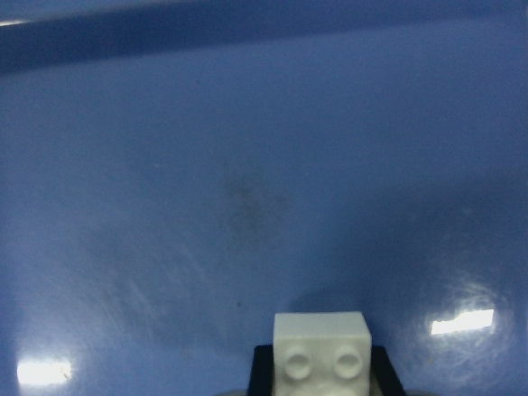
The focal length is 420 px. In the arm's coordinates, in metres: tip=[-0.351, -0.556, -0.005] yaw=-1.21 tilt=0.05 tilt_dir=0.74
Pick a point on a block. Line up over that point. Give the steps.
Block: pixel (321, 349)
Spot straight below the gripper: (323, 368)
Gap right in the image ≈ -0.001 m
Gap up in the image ≈ 0.015 m
Image right, in the arm's axes = (cos(yaw), sin(yaw)) = (cos(-1.21), sin(-1.21)) = (0.353, -0.936)
Image up, in the arm's axes = (-sin(yaw), cos(yaw)) = (0.936, 0.353)
Move = gap right × image right + gap up × image up = -0.001 × (0.353, -0.936) + 0.015 × (0.936, 0.353) = (0.014, 0.006) m
Target = tip + move = (-0.351, -0.556) + (0.014, 0.006) = (-0.337, -0.550) m
Distance to move = √(0.014² + 0.006²) = 0.015 m
Lined up to begin with (within 0.02 m)? 0.015 < 0.02, so yes
